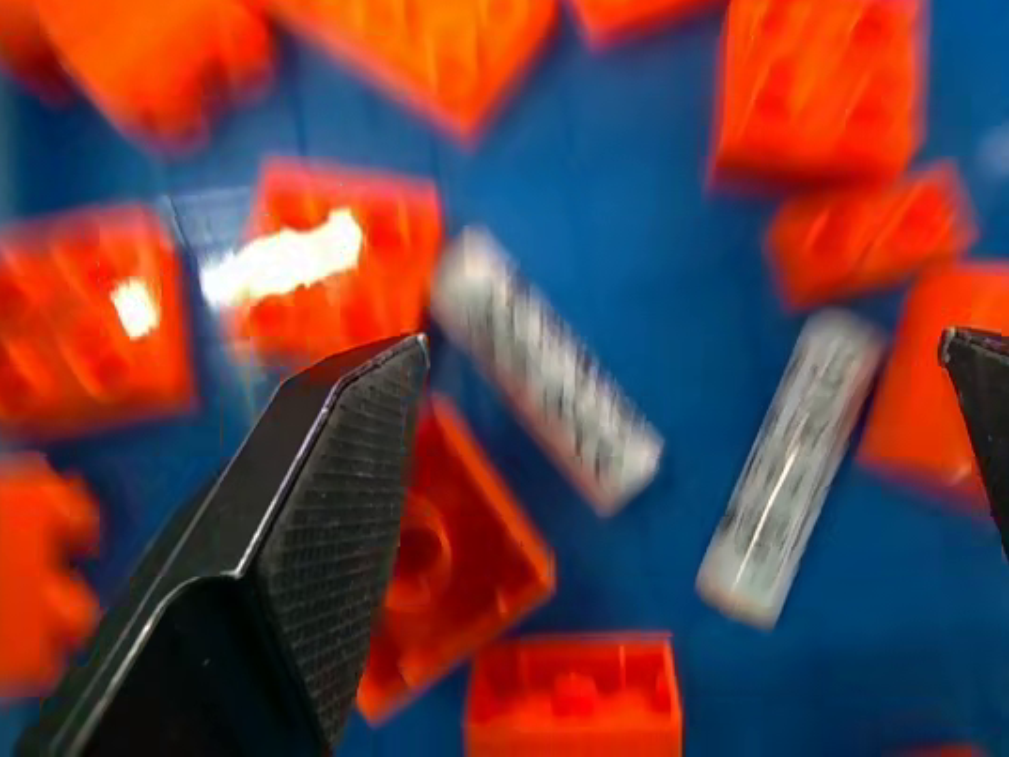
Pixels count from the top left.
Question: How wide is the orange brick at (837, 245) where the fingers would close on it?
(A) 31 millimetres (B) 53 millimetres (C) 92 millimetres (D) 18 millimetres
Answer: D

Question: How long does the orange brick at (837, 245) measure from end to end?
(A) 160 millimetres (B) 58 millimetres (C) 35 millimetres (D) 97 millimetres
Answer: C

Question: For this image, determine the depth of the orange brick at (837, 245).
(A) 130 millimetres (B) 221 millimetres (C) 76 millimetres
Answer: A

